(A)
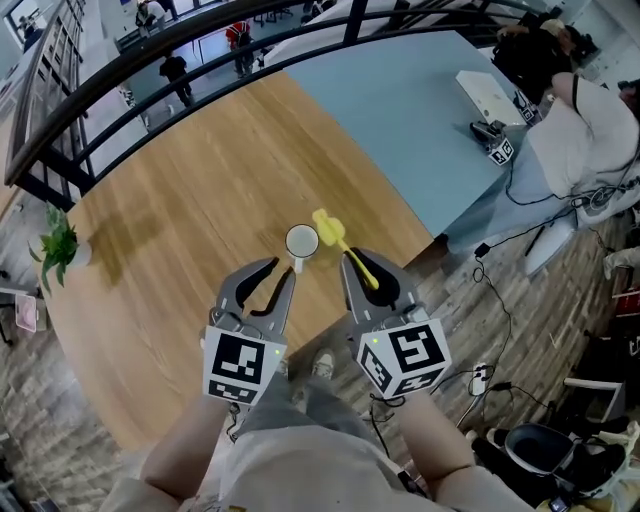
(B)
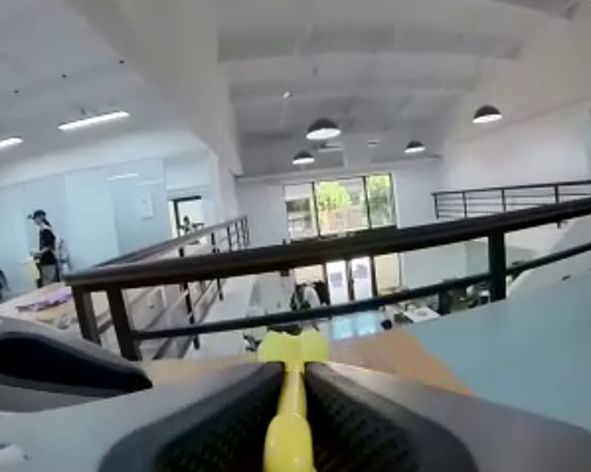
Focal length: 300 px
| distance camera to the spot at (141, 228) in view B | 5.29 meters |
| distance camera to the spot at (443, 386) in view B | 0.55 meters |
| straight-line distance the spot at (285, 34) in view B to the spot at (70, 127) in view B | 3.84 meters |
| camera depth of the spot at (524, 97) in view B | 4.57 meters |
